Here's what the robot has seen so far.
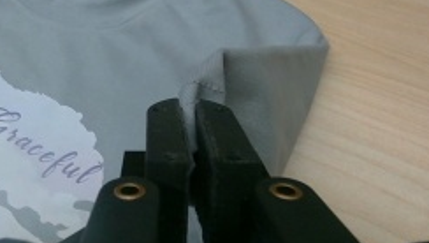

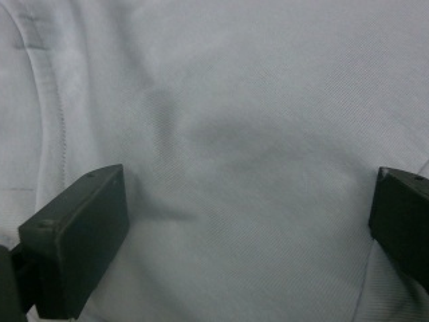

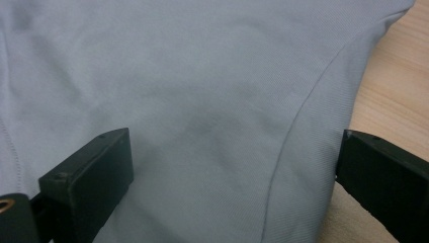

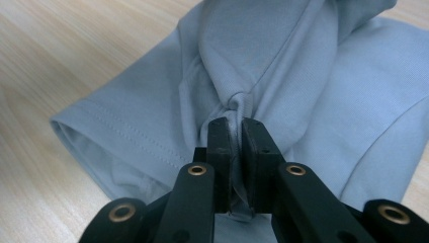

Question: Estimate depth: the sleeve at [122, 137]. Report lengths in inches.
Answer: roughly 4.8 inches

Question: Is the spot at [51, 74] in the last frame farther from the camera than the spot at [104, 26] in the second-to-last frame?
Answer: yep

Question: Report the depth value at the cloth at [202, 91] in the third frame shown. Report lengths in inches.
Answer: roughly 4.2 inches

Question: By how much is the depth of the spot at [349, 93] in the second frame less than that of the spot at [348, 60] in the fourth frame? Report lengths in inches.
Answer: 1.5 inches

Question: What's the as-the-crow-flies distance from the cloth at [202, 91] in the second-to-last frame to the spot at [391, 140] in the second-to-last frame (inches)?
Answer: roughly 4.1 inches

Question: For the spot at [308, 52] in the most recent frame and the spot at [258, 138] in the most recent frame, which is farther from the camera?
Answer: the spot at [308, 52] in the most recent frame

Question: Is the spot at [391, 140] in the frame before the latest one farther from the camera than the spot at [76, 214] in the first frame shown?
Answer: nope

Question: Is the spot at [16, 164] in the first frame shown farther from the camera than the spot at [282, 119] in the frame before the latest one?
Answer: yep

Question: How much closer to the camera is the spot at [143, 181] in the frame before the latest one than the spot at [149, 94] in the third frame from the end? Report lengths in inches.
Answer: 2.2 inches

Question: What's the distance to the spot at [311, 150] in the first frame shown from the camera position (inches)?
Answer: roughly 8.2 inches

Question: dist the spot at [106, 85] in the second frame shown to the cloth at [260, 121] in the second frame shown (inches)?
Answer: roughly 3.4 inches

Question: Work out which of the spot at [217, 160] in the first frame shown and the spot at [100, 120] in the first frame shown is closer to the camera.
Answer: the spot at [217, 160] in the first frame shown

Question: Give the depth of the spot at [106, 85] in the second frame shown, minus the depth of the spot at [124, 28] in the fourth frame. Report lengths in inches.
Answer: -1.4 inches

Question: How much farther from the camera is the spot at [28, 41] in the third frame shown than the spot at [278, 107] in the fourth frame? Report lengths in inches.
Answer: 0.9 inches

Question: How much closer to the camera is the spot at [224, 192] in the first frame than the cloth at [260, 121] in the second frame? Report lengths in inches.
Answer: 2.0 inches

